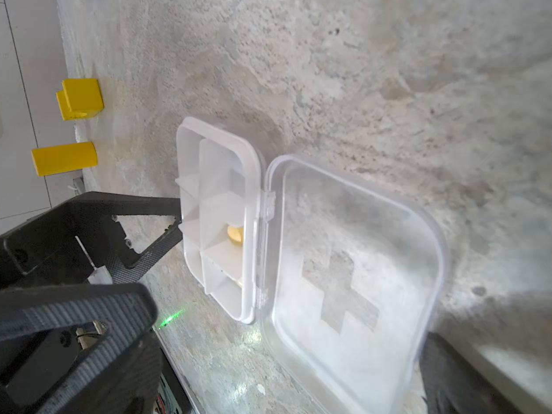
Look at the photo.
<question>In a depth map where nearer surfaces are rendered brighter, which of the yellow block seen at 73,156 or the cross seen at 331,279 would appear brighter?</question>
<answer>The cross.</answer>
<question>Along the camera's left-right direction, which way would the yellow block seen at 73,156 have to move to get closer to the cross seen at 331,279: right or left?</question>
<answer>Right.</answer>
<question>If the yellow block seen at 73,156 is handed over to where the cross seen at 331,279 sits, which way does it travel in the image, left or right?</question>
<answer>Right.</answer>
<question>Suppose someone insists the yellow block seen at 73,156 is not closer to the camera than the cross seen at 331,279. Are they right or wrong?</question>
<answer>Right.</answer>
